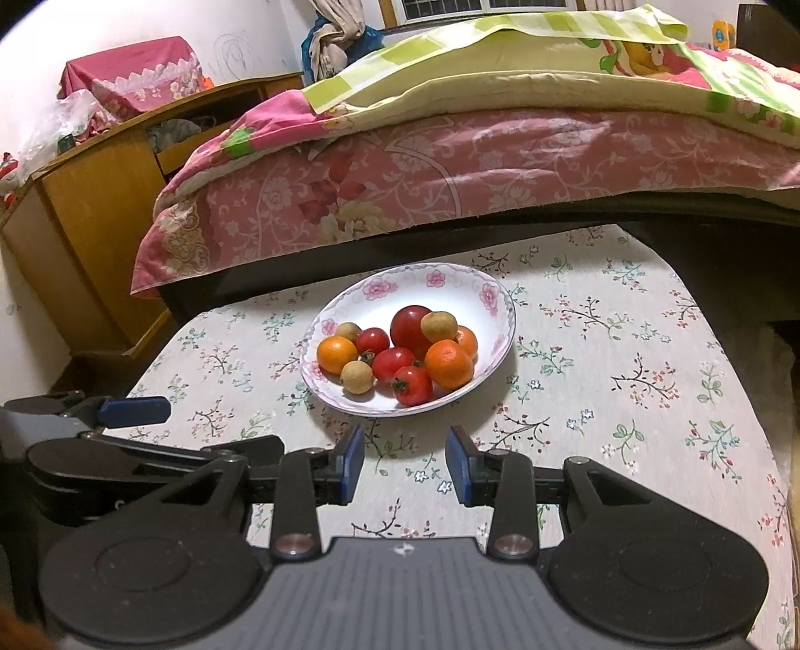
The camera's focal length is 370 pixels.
width of the longan less than 0.05m? Return a boolean.
Answer: true
Given the location of the longan at <356, 377>, what camera-frame translation (left/right, up/down, forward/back) would bring the tomato at <411, 325> to it?
Answer: 0.042m to the left; 0.040m down; 0.012m back
